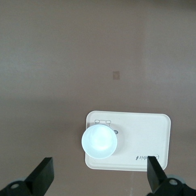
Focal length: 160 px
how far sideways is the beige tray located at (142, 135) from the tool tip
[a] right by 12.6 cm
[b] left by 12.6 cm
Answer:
[a]
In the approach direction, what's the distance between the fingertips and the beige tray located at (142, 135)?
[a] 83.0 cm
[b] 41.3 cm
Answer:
[b]
